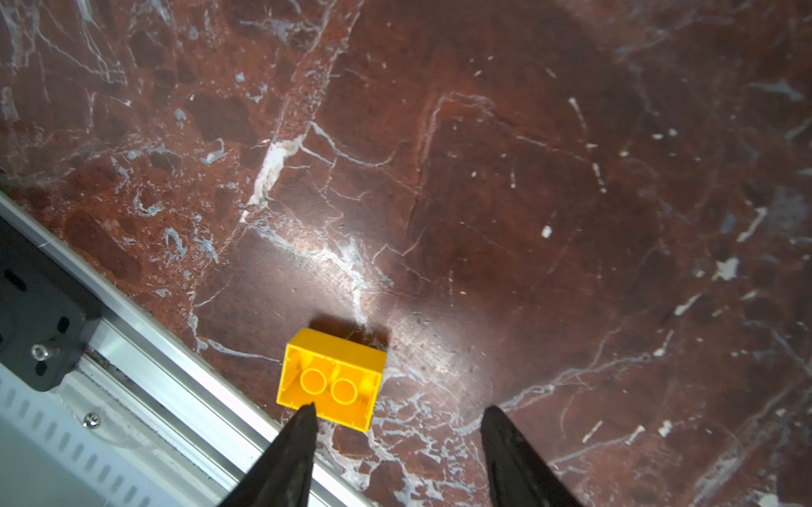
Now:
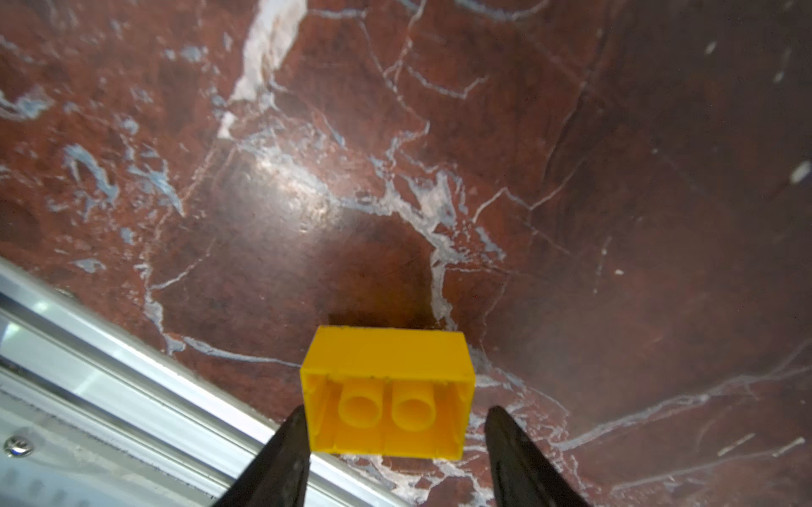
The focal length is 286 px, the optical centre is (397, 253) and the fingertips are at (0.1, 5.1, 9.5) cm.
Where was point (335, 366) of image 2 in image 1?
[304, 347]
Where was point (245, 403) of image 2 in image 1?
[240, 391]
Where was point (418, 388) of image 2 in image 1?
[348, 373]
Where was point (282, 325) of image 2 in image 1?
[266, 330]
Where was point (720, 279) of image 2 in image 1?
[526, 296]
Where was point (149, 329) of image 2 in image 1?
[188, 334]
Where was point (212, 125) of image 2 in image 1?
[237, 216]
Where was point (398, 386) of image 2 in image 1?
[337, 370]
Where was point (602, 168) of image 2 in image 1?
[437, 232]
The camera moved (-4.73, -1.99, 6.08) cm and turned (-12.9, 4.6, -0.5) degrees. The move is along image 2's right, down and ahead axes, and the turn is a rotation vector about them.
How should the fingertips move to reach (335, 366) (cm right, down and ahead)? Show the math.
Match in image 1: (304, 347)
Lens distortion: small
Corrected for the turn = (304, 347) rotated by (12.9, -4.6, 0.5) degrees = (282, 280)
Shift in y = 280 − 366 = -86 px
Pixels from centre = 280 − 253 = 27 px
Depth = (focal length × move down − pixels from centre × move ahead) ÷ shift = (286 × (-1.99) − 27 × 6.08) ÷ (-86) = (-569.14 − 164.16) ÷ (-86) = -733.3 ÷ (-86) = 8.5 cm
Right of the camera ≈ -1.9 cm
Down from the camera ≈ 3.1 cm
From the fingertips = (right, down, depth) − fingertips = (-1.9, 3.1, 8.5) − (0.1, 5.1, 9.5) = (-2.0, -2.0, -1.0) cm
Is that point where the fingertips would close? no
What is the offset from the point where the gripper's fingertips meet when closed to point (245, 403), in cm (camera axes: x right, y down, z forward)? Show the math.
Match in image 1: (240, 391)
Lens distortion: small
Corrected for the turn = (240, 391) rotated by (12.9, -4.6, 0.5) degrees = (222, 321)
Shift in y = 321 − 403 = -82 px
Pixels from centre = 321 − 253 = 68 px
Depth = (focal length × move down − pixels from centre × move ahead) ÷ shift = (286 × (-1.99) − 68 × 6.08) ÷ (-82) = (-569.14 − 413.44) ÷ (-82) = -982.58 ÷ (-82) = 12.0 cm
Right of the camera ≈ -6.4 cm
Down from the camera ≈ 5.9 cm
From the fingertips = (right, down, depth) − fingertips = (-6.4, 5.9, 12.0) − (0.1, 5.1, 9.5) = (-6.5, 0.8, 2.5) cm
Is that point where the fingertips would close? no
